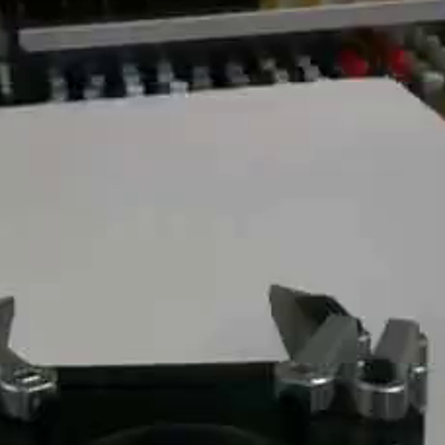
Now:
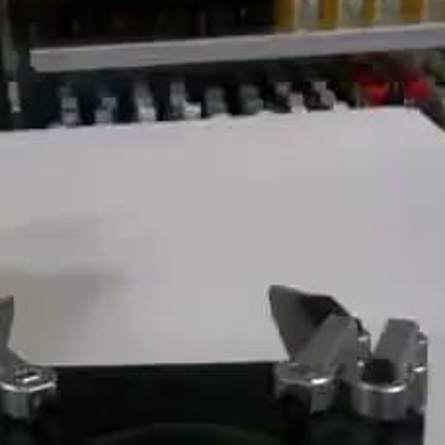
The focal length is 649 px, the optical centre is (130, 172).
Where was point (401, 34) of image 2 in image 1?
[382, 9]
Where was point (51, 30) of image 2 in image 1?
[39, 10]
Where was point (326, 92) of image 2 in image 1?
[310, 68]
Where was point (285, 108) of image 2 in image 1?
[270, 84]
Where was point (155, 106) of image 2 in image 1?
[143, 84]
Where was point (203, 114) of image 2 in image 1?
[190, 91]
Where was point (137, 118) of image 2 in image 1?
[125, 95]
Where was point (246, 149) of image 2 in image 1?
[232, 120]
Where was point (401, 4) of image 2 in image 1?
out of view
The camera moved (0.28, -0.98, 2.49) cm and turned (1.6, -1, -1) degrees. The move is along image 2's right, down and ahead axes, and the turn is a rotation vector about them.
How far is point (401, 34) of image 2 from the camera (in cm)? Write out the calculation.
Match in image 1: (382, 9)
Lens distortion: small
Without the rotation = (382, 9) rotated by (-1.6, 1, 1) degrees = (396, 32)
Parallax in x = 396 - 401 = -5 px, too small to triangulate
Depth by eye: about 111.3 cm
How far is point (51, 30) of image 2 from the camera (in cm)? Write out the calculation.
Match in image 1: (39, 10)
Lens distortion: small
Without the rotation = (39, 10) rotated by (-1.6, 1, 1) degrees = (54, 28)
Parallax in x = 54 - 51 = 3 px, too small to triangulate
Depth by eye: about 113.2 cm
